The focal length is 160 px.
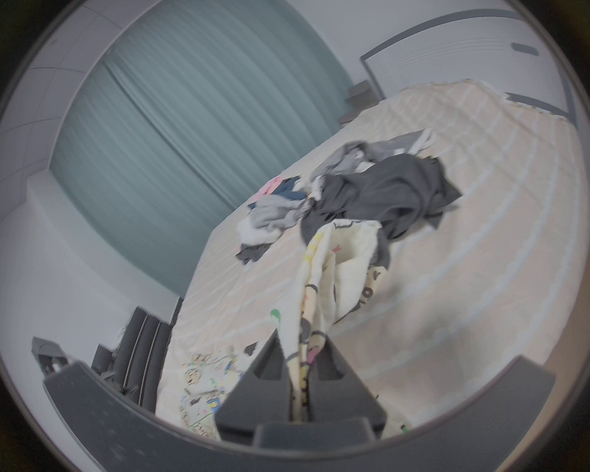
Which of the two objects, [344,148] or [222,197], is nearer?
[344,148]

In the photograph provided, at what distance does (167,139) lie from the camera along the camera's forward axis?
1058mm

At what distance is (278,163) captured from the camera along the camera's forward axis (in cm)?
144.2

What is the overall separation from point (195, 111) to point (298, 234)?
58.60 inches

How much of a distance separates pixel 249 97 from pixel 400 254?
5.231ft

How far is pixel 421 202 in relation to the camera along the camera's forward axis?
0.647 feet

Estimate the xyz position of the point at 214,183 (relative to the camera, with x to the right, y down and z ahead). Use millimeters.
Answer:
(-758, -492, 1371)

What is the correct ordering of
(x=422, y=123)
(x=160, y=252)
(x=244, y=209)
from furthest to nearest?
(x=160, y=252) > (x=244, y=209) > (x=422, y=123)

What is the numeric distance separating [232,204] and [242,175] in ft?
1.035

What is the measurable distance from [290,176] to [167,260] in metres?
1.855

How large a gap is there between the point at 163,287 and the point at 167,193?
1346mm

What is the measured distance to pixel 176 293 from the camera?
1916mm

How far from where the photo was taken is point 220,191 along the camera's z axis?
4.664ft

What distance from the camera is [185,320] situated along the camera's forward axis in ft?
1.871

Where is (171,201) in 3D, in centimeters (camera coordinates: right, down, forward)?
(-126.6, -35.7, 136.2)

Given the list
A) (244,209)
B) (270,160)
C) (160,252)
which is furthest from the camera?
(160,252)

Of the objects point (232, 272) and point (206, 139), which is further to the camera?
point (206, 139)

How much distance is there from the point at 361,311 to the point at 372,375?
0.312 feet

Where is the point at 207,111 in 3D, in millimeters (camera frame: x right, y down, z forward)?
(-753, -1076, 1054)

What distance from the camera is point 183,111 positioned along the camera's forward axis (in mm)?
988

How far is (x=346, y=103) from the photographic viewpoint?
1.292 metres

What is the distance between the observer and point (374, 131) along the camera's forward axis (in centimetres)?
66.3
